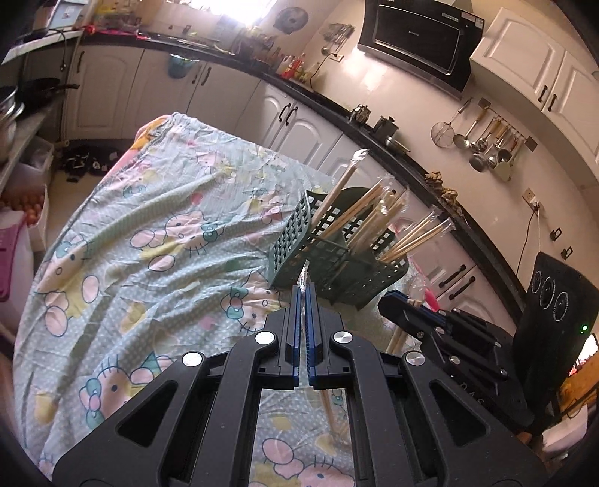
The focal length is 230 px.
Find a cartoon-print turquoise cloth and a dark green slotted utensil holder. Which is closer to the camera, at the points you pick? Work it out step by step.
Cartoon-print turquoise cloth: at (154, 271), depth ≈ 23.0 cm
Dark green slotted utensil holder: at (344, 278), depth ≈ 31.7 cm
Depths: 23.0 < 31.7
Answer: cartoon-print turquoise cloth
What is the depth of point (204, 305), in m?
0.238
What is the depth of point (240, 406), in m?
0.048
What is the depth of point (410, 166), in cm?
119.6
